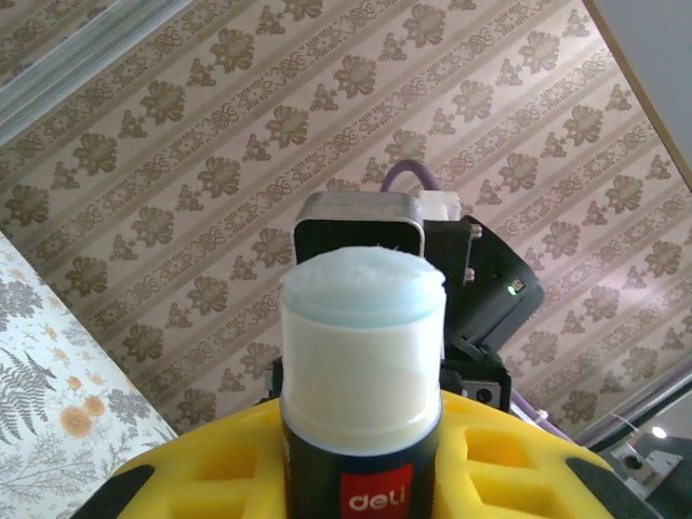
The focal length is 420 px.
The spot at (37, 307) vs the spot at (369, 83): is the first one nearer the camera?
Yes.
Let me check the distance from the spot at (498, 47) to the glue stick seen at (362, 357).
30 inches.
From this vantage point, how far off is the spot at (158, 258)?
27 inches.
What's the camera's distance to the glue stick seen at (362, 357)?
2 inches.
For my depth test, please say which of the spot at (76, 26) and the spot at (623, 256) is the farther object.
The spot at (623, 256).
How far from the camera would you say the spot at (602, 143) is?
28 inches.
Next, the distance between the spot at (369, 83) and the spot at (76, 26).
17 inches.
